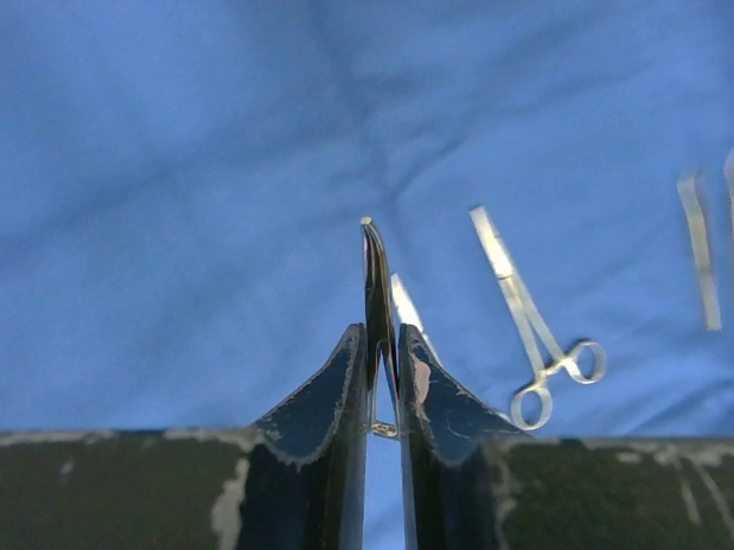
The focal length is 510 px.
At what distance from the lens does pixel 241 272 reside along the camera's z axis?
238 millimetres

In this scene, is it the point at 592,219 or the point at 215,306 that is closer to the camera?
the point at 215,306

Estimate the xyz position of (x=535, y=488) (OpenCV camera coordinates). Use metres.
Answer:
(0.010, 0.013, 0.031)

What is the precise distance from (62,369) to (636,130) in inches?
12.52

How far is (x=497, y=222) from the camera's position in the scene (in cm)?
27.3

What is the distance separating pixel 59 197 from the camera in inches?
8.26

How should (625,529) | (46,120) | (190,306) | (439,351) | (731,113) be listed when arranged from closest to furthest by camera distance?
(625,529), (46,120), (190,306), (439,351), (731,113)

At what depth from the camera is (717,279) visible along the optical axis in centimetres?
33.3

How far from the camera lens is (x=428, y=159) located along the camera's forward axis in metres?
0.254

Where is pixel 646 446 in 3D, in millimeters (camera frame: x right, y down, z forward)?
(18, 11, 32)

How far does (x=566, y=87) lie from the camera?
0.268 metres

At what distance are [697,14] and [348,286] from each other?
0.255 m

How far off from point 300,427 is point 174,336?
17.4 centimetres

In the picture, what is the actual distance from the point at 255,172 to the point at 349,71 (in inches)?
2.47

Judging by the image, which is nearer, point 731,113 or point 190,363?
point 190,363

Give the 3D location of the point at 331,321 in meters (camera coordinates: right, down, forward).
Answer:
(-0.017, 0.023, 0.256)

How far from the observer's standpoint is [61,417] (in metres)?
0.227

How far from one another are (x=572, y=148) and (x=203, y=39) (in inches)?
7.64

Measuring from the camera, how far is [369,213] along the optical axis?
250 mm

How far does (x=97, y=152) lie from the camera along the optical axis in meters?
0.210

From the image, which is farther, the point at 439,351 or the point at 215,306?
the point at 439,351

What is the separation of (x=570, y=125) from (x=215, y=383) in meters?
0.228

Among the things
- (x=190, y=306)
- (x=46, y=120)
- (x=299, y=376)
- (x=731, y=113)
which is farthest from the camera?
(x=731, y=113)
